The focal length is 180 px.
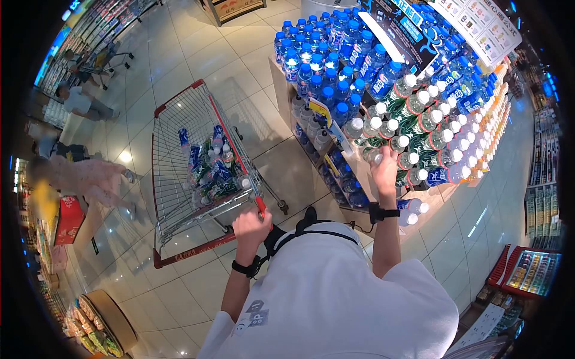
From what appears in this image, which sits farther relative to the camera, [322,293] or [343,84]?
[343,84]

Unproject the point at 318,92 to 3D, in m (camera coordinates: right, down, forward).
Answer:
(0.106, -0.337, 0.665)

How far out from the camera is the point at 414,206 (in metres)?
0.569

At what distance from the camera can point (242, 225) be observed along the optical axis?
19.19 inches

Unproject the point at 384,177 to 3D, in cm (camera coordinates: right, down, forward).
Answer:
(27.9, -0.2, 49.6)

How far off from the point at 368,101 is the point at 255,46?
6.420ft

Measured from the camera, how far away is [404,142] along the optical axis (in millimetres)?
556

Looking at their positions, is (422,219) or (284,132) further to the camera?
(284,132)

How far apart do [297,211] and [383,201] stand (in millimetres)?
1051

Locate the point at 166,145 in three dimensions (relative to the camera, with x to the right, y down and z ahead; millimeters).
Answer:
(-741, -197, 899)

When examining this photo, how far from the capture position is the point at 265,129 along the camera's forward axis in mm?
1567

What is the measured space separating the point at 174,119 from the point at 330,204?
1342 millimetres

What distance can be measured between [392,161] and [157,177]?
40.36 inches

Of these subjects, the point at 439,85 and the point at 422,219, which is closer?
the point at 439,85

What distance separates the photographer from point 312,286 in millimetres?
285

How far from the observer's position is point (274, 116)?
1.575 metres

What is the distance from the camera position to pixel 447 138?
1.355 ft

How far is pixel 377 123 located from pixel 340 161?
0.380m

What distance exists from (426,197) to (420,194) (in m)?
0.040

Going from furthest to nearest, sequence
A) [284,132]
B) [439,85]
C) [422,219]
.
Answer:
[284,132]
[422,219]
[439,85]

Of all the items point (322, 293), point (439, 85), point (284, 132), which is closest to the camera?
point (322, 293)

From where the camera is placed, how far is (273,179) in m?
1.523

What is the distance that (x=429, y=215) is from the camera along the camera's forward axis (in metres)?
0.723
